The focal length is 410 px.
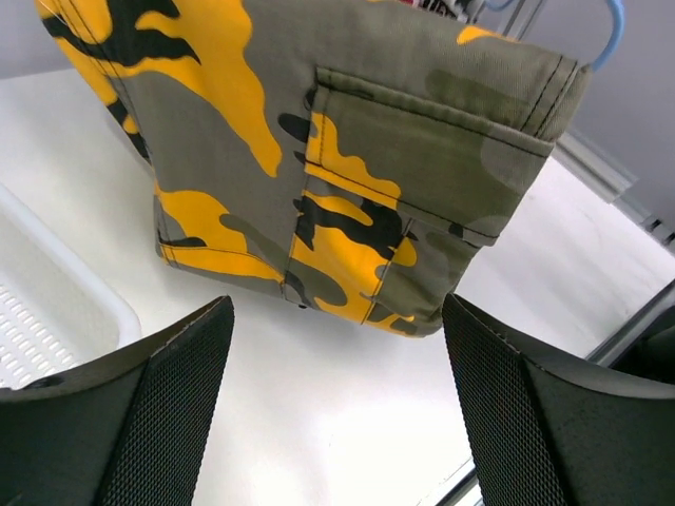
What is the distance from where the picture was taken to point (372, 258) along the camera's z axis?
267 mm

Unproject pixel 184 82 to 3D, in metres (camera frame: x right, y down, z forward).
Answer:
(-0.089, -0.099, 0.232)

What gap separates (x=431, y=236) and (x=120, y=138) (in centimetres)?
46.2

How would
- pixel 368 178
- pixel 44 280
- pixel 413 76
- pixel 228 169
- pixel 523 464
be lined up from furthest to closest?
pixel 44 280, pixel 228 169, pixel 368 178, pixel 413 76, pixel 523 464

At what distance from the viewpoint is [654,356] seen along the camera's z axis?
459 mm

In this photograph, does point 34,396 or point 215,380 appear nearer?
point 34,396

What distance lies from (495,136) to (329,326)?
289 millimetres

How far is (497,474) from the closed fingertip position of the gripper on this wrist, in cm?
7.3

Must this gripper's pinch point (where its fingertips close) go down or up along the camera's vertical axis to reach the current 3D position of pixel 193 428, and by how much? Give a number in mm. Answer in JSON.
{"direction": "down", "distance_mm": 29}

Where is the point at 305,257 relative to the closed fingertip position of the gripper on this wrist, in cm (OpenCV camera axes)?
(-2.4, -1.7, 14.7)

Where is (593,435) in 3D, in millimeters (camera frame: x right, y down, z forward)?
(38, 27, 62)

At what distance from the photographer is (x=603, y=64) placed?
2.111 ft

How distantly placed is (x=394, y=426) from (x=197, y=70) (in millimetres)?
333

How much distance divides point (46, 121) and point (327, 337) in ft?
1.480

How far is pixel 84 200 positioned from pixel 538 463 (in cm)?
51.6

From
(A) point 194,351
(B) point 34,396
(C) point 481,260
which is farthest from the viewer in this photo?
(C) point 481,260

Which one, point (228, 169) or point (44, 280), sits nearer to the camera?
point (228, 169)

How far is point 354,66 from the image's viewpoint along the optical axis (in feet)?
0.624

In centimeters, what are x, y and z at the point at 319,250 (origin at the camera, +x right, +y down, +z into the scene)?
(-1.5, -0.4, 28.2)

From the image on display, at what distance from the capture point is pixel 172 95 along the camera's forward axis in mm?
240

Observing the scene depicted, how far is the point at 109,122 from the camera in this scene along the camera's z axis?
1.757ft

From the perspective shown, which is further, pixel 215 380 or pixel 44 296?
pixel 44 296

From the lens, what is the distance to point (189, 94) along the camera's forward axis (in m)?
0.237

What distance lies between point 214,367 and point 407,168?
5.37 inches

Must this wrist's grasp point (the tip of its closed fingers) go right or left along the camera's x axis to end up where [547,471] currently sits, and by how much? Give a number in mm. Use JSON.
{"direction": "right", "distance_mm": 40}

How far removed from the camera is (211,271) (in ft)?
1.133

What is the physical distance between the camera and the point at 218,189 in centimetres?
28.5
